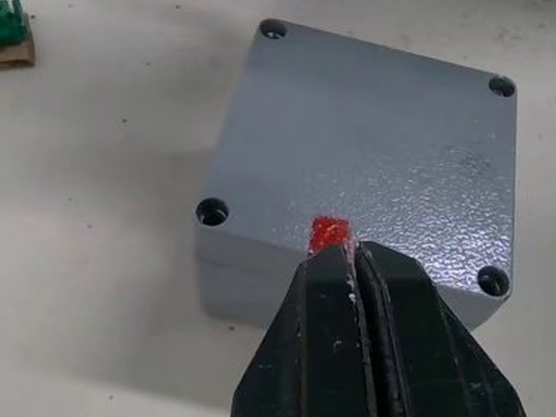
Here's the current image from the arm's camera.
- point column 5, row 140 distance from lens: 20 centimeters
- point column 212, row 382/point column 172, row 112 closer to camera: Point column 212, row 382
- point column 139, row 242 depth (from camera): 19 centimeters
